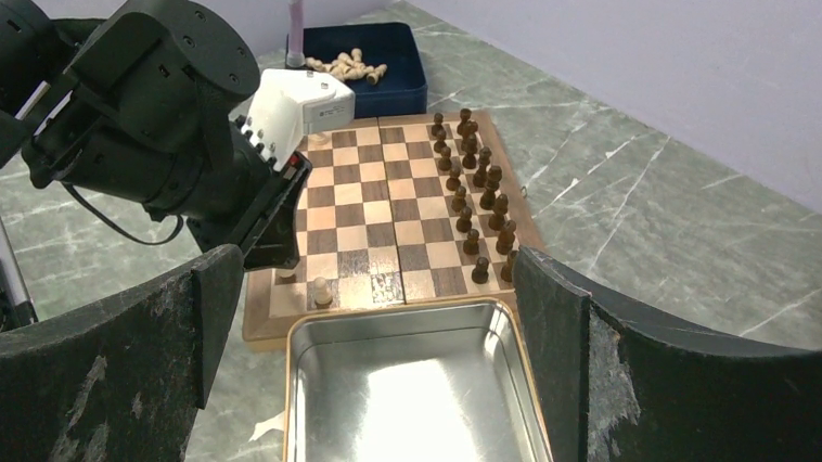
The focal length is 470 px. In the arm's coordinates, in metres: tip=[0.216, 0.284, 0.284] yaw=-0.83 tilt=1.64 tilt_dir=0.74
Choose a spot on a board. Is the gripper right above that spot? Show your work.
Board: at (381, 240)
Spot straight below the gripper: below the picture
Offset right in the picture ≈ -0.009 m
Offset up in the picture ≈ 0.208 m
Picture right, in the arm's axes = (cos(yaw), sin(yaw)) = (cos(-0.83), sin(-0.83)) = (0.675, -0.738)
Picture up, in the arm's axes = (-sin(yaw), cos(yaw)) = (0.738, 0.675)
Move = offset right × picture right + offset up × picture up = -0.009 × (0.675, -0.738) + 0.208 × (0.738, 0.675) = (0.147, 0.147) m
Goal = tip + move = (0.216, 0.284) + (0.147, 0.147) = (0.363, 0.431) m
Length of the move = √(0.147² + 0.147²) = 0.208 m
Lined up (within 0.02 m)? 0.208 ≥ 0.02, so no
